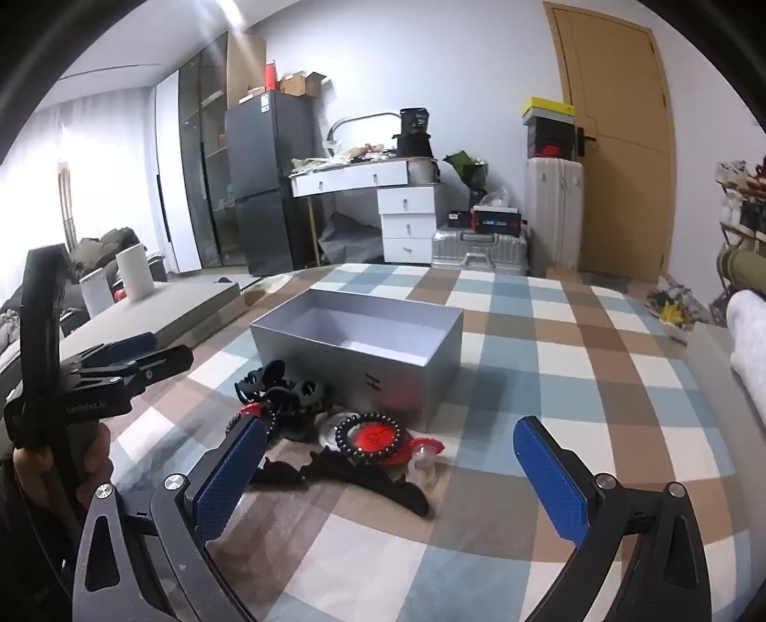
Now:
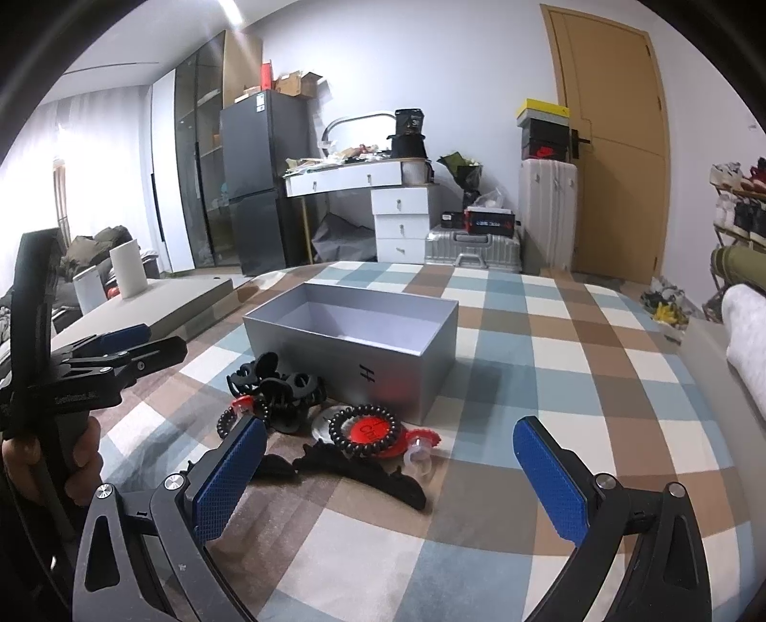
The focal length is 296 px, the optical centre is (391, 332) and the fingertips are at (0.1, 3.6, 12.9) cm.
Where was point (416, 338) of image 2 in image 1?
[421, 345]
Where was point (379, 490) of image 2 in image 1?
[383, 496]
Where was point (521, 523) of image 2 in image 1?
[520, 528]
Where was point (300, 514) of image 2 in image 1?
[307, 520]
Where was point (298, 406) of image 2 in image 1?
[305, 413]
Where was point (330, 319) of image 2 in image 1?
[336, 326]
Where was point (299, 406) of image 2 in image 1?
[306, 413]
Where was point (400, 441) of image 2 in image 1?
[405, 448]
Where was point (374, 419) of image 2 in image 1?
[379, 426]
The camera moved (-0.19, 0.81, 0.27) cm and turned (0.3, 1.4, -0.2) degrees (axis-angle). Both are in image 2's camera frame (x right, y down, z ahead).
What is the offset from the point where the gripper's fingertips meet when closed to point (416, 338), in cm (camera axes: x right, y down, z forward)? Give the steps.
In image 1: (421, 345)
Lens distortion: small
Corrected for the turn = (421, 345) rotated by (-0.3, -1.4, 0.2) degrees = (414, 347)
Parallax in y = 347 − 338 = 9 px, too small to triangulate
Depth ≈ 29.8 cm
Right of the camera = (x − centre x) × depth / focal length = (416 − 391) × 29.8 / 296 = 2.5 cm
Down from the camera = (y − centre y) × depth / focal length = (338 − 332) × 29.8 / 296 = 0.6 cm
From the fingertips = (right, down, depth) − fingertips = (2.5, 0.6, 29.8) − (0.1, 3.6, 12.9) = (2.4, -3.0, 16.9) cm
Between the fingers? no
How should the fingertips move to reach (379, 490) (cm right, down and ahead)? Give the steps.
In image 1: (383, 496)
Lens distortion: too large to triangulate
Depth ≈ 16.8 cm
Right of the camera ≈ -0.8 cm
Down from the camera ≈ 10.0 cm
From the fingertips = (right, down, depth) − fingertips = (-0.8, 10.0, 16.8) − (0.1, 3.6, 12.9) = (-0.9, 6.4, 3.9) cm
Between the fingers? no
